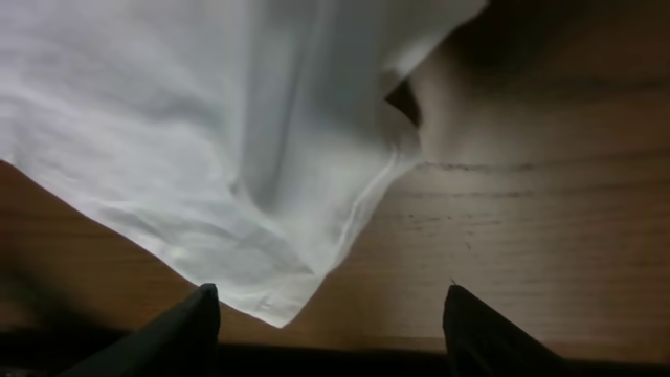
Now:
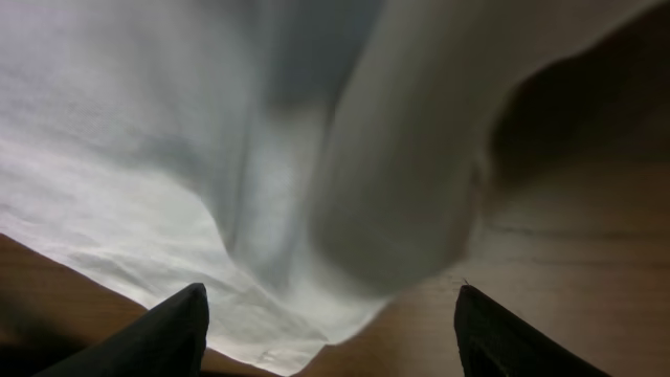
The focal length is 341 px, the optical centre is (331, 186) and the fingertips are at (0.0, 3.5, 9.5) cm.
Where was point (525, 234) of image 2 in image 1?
[462, 169]
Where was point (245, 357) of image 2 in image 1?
[244, 306]
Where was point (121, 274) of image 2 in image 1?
[143, 226]
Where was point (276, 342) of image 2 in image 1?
[271, 281]
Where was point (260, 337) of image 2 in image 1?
[257, 278]
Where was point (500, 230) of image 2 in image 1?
[444, 167]
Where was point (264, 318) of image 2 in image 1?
[261, 260]
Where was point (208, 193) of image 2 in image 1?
[218, 140]
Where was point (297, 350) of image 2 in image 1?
[290, 298]
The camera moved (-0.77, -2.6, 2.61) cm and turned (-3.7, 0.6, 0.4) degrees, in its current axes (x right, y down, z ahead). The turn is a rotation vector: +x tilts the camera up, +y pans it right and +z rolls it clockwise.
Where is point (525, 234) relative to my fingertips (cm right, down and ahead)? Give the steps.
In image 1: (462, 169)
Lens distortion: small
Without the rotation = (462, 169) rotated by (3.7, -0.6, -0.4) degrees = (458, 146)
Disparity in y = 146 - 234 = -88 px
Pixels from centre = 146 - 186 = -40 px
Depth = (focal length * move down - pixels from centre * move ahead) / disparity = (341 * (-2.6) - (-40) * 2.61) / (-88) = (-886.6 - (-104.4)) / (-88) = -782.2 / (-88) = 8.9 cm
Right of the camera = (x - centre x) * depth / focal length = (525 - 331) * 8.9 / 341 = 5.1 cm
Down from the camera = (y - centre y) * depth / focal length = (234 - 186) * 8.9 / 341 = 1.3 cm
From the fingertips = (right, down, depth) - fingertips = (5.1, 1.3, 8.9) - (0.0, 3.5, 9.5) = (5.1, -2.2, -0.6) cm
Would the fingertips close on that exact spot? no
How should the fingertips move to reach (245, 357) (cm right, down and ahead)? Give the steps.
In image 1: (244, 306)
Lens distortion: small
Without the rotation = (244, 306) rotated by (3.7, -0.6, -0.4) degrees = (243, 283)
Disparity in y = 283 - 357 = -74 px
Pixels from centre = 283 - 186 = 97 px
Depth = (focal length * move down - pixels from centre * move ahead) / disparity = (341 * (-2.6) - 97 * 2.61) / (-74) = (-886.6 - 253.17) / (-74) = -1139.77 / (-74) = 15.4 cm
Right of the camera = (x - centre x) * depth / focal length = (245 - 331) * 15.4 / 341 = -3.9 cm
Down from the camera = (y - centre y) * depth / focal length = (357 - 186) * 15.4 / 341 = 7.7 cm
From the fingertips = (right, down, depth) - fingertips = (-3.9, 7.7, 15.4) - (0.0, 3.5, 9.5) = (-3.9, 4.2, 5.9) cm
Would the fingertips close on that exact spot? no
